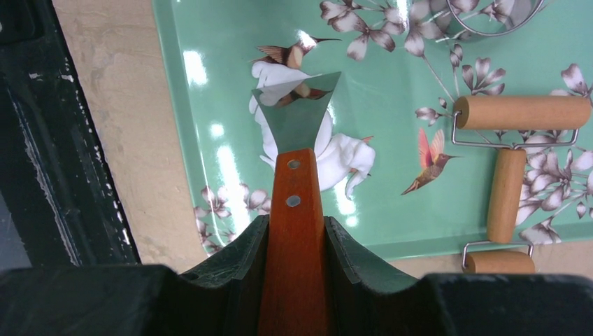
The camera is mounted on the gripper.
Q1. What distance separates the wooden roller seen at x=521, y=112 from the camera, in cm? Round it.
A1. 26 cm, roughly.

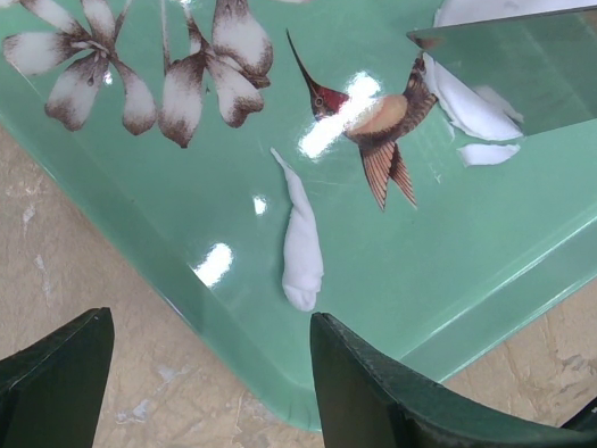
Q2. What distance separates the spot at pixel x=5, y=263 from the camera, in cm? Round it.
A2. 17 cm, roughly.

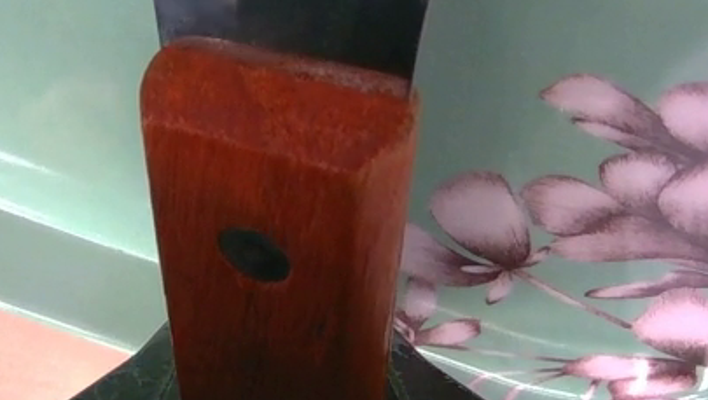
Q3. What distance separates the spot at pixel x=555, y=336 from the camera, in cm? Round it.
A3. 14 cm, roughly.

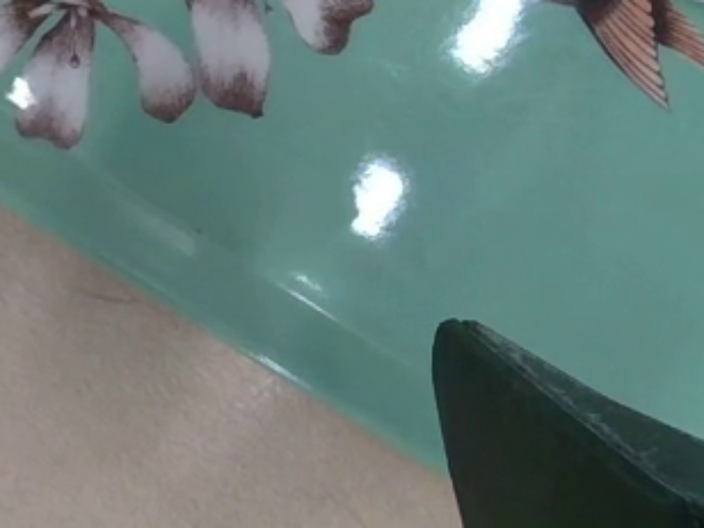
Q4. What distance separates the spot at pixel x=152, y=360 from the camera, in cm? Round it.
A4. 21 cm, roughly.

